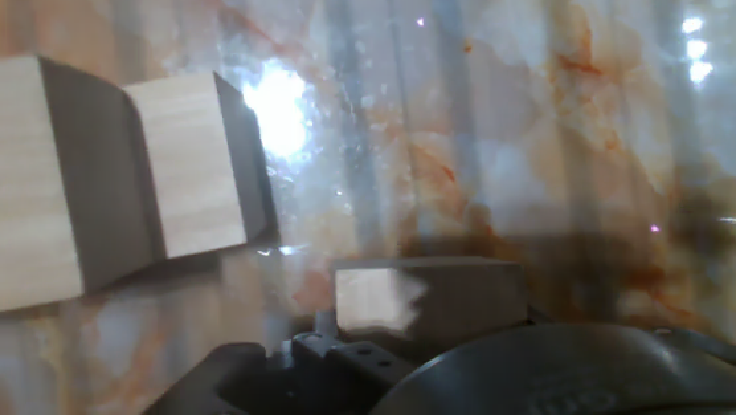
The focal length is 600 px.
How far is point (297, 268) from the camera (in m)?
0.257
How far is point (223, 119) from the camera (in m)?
0.199
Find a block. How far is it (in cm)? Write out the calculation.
Position in the image: (432, 302)
Edges: (337, 310), (526, 302)
Span in the image = √((526 - 337)² + (310 - 302)²) = 189 px
True span ≈ 5.8 cm
Depth = focal length · true span / span in the image = 600 · 5.8 / 189 = 18.4 cm
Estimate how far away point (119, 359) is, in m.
0.261
